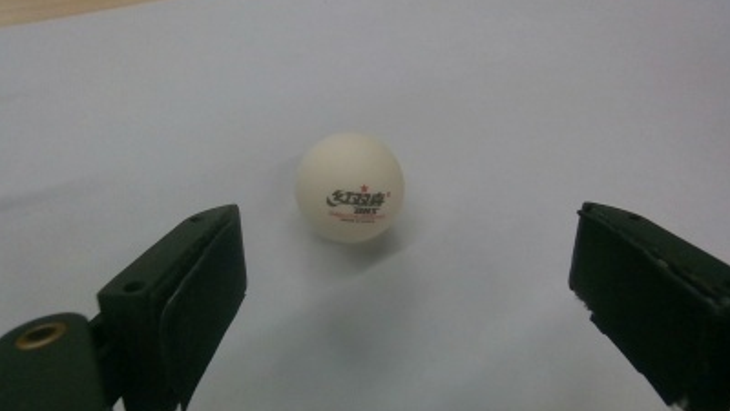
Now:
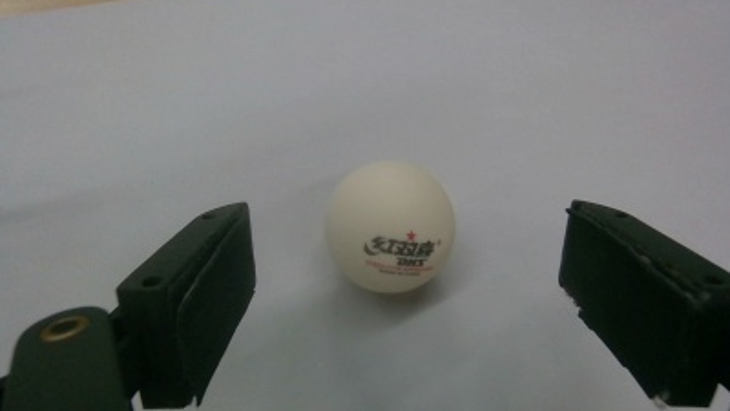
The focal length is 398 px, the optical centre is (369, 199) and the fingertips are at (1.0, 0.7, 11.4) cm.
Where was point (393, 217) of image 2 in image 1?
[349, 174]
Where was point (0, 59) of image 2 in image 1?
[1, 66]
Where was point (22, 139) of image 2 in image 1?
[24, 138]
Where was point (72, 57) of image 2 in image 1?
[68, 62]
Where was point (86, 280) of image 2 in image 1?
[83, 273]
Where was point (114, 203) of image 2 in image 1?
[111, 196]
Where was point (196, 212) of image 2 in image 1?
[185, 213]
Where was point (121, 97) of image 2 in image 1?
[114, 98]
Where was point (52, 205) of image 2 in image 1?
[54, 197]
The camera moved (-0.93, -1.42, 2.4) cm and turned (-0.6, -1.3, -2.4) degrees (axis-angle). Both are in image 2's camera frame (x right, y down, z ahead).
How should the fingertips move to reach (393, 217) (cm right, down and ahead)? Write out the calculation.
Same point in image 1: (349, 174)
Lens distortion: small
Corrected for the turn = (349, 174) rotated by (0.6, 1.3, 2.4) degrees = (359, 169)
Disparity in y = 169 − 217 = -48 px
Pixels from centre = 169 − 199 = -30 px
Depth = (focal length × move down − pixels from centre × move ahead) / disparity = (398 × (-1.42) − (-30) × 2.4) / (-48) = (-565.16 − (-72)) / (-48) = -493.16 / (-48) = 10.3 cm
Right of the camera = (x − centre x) × depth / focal length = (393 − 369) × 10.3 / 398 = 0.6 cm
Down from the camera = (y − centre y) × depth / focal length = (217 − 199) × 10.3 / 398 = 0.5 cm
Offset = (right, down, depth) − fingertips = (0.6, 0.5, 10.3) − (1.0, 0.7, 11.4) = (-0.4, -0.2, -1.1) cm
Would the fingertips close on that exact spot? yes
